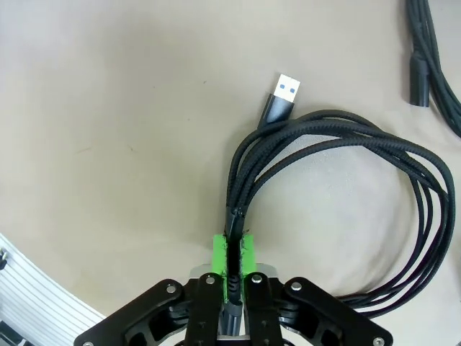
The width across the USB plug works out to 0.014 m.
